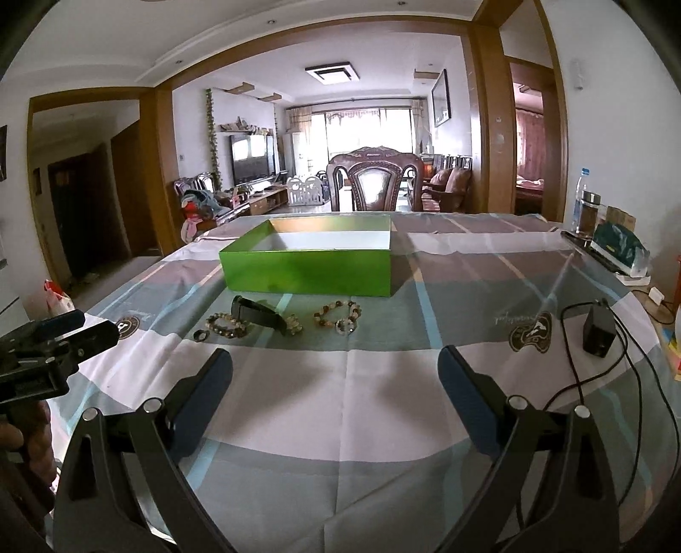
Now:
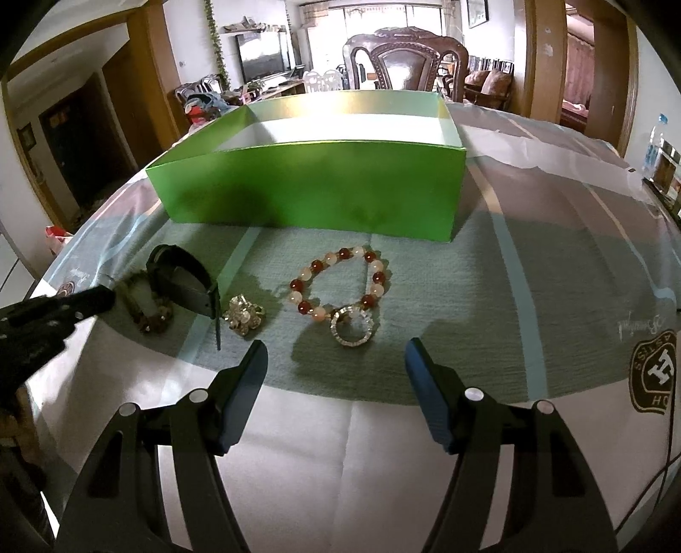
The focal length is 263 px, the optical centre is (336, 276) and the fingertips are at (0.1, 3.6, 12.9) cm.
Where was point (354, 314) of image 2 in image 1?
[345, 323]
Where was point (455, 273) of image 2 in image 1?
[392, 308]
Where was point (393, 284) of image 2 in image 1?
[362, 313]
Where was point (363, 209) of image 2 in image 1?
[344, 284]
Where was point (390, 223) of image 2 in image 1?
[358, 290]
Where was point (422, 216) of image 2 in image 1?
[374, 286]
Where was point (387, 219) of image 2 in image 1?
[357, 288]
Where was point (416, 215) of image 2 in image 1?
[371, 286]
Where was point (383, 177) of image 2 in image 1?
[355, 267]
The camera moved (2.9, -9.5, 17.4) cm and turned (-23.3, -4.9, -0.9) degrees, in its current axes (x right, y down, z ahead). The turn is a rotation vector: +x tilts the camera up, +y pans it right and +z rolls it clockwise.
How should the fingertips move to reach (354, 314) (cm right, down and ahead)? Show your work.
Same point in image 1: (345, 323)
Lens distortion: small
With the camera's turn undone = (345, 323) rotated by (23.3, 4.9, 0.9) degrees = (368, 215)
Shift in y = 215 - 314 = -99 px
Pixels from centre = 215 - 276 = -61 px
Depth = (focal length · move down - pixels from centre · move ahead) / shift = (263 · (-9.5) - (-61) · 17.4) / (-99) = (-2498.5 - (-1061.4)) / (-99) = -1437.1 / (-99) = 14.5 cm
Right of the camera = (x - centre x) · depth / focal length = (354 - 336) · 14.5 / 263 = 1.0 cm
Down from the camera = (y - centre y) · depth / focal length = (314 - 276) · 14.5 / 263 = 2.1 cm
From the fingertips = (right, down, depth) - fingertips = (1.0, 2.1, 14.5) - (0.1, 3.6, 12.9) = (0.9, -1.5, 1.6) cm
Between the fingers? no
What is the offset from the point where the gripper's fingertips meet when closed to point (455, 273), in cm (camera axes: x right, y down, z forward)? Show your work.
Same point in image 1: (392, 308)
Lens distortion: small
With the camera's turn undone = (392, 308) rotated by (23.3, 4.9, 0.9) degrees = (419, 199)
Shift in y = 199 - 273 = -74 px
Pixels from centre = 199 - 276 = -77 px
Depth = (focal length · move down - pixels from centre · move ahead) / shift = (263 · (-9.5) - (-77) · 17.4) / (-74) = (-2498.5 - (-1339.8)) / (-74) = -1158.7 / (-74) = 15.7 cm
Right of the camera ≈ 7.6 cm
Down from the camera ≈ -0.2 cm
From the fingertips = (right, down, depth) - fingertips = (7.6, -0.2, 15.7) - (0.1, 3.6, 12.9) = (7.5, -3.8, 2.8) cm
Between the fingers? no
